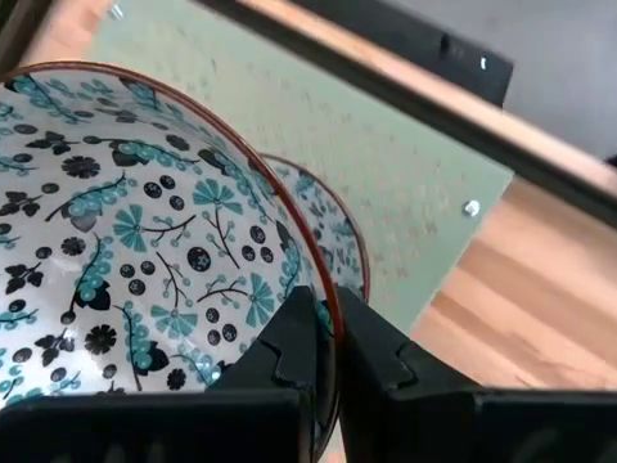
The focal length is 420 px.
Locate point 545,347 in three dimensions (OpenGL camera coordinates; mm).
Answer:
(205, -101, -371)

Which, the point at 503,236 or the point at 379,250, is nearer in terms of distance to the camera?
the point at 379,250

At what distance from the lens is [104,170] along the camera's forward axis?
0.148 metres

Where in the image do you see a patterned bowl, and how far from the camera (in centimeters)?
(109,245), 16.0 centimeters

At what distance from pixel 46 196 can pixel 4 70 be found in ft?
1.784

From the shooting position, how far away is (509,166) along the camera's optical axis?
0.389 meters

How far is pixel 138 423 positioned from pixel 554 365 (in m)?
0.416

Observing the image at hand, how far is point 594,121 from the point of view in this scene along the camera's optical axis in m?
1.147

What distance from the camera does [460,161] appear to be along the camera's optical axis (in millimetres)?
254

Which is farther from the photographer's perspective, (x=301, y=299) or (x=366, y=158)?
(x=366, y=158)

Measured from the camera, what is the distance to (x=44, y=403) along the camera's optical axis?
3.3 centimetres

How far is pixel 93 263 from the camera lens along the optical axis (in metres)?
0.161

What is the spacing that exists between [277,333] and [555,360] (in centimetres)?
37.7

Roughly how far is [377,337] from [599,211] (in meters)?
0.374

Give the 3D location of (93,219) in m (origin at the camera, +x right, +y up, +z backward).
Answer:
(-0.084, 0.005, -0.157)

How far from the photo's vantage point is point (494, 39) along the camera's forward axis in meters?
1.221

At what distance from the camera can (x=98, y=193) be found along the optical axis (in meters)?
0.153

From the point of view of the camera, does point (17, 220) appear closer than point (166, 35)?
Yes
